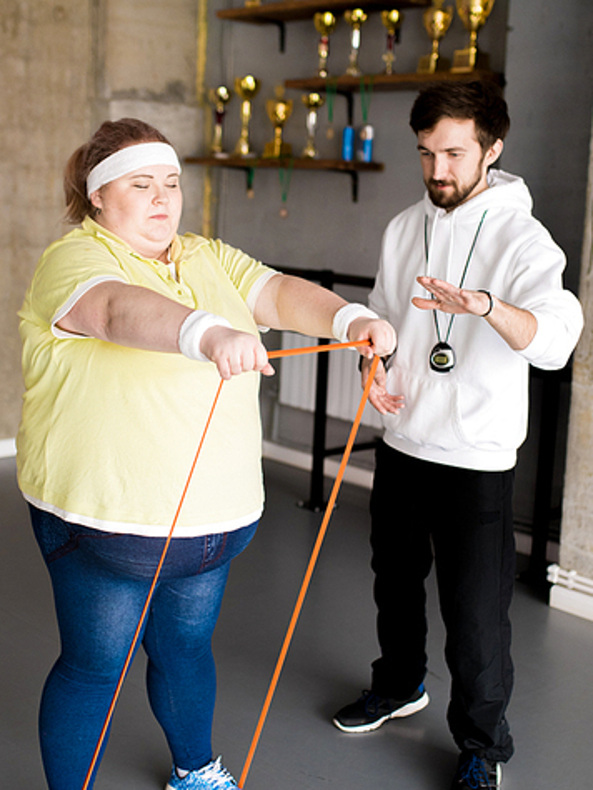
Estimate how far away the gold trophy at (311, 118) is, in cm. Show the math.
Edges: (312, 92), (312, 158)
Real size ≈ 32.6 cm
Size in pixels = 158 - 92 = 66 px
Focal length ≈ 1090 px
Depth = focal length * real size / size in pixels = 1090 * 32.6 / 66 = 538.4 cm
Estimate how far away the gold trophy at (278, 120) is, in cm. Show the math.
Edges: (279, 85), (277, 157)
Real size ≈ 37.0 cm
Size in pixels = sqrt((279 - 277)^2 + (157 - 85)^2) = 72 px
Depth = focal length * real size / size in pixels = 1090 * 37.0 / 72 = 560.1 cm
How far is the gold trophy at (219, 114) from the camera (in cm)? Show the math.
Edges: (219, 86), (221, 156)
Real size ≈ 38.2 cm
Size in pixels = sqrt((221 - 219)^2 + (156 - 86)^2) = 70 px
Depth = focal length * real size / size in pixels = 1090 * 38.2 / 70 = 594.8 cm
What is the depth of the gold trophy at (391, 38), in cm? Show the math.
Edges: (388, 10), (391, 74)
Real size ≈ 29.6 cm
Size in pixels = sqrt((391 - 388)^2 + (74 - 10)^2) = 64 px
Depth = focal length * real size / size in pixels = 1090 * 29.6 / 64 = 504.1 cm
